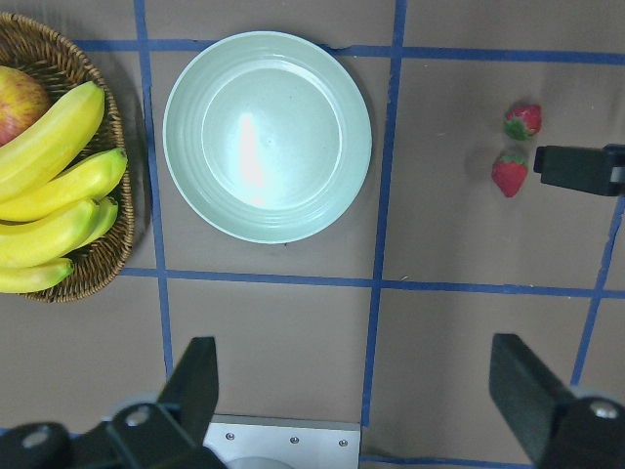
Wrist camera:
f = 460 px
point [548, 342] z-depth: 514 mm
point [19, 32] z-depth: 406 mm
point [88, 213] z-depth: 405 mm
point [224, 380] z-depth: 549 mm
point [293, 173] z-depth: 455 mm
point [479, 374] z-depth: 532 mm
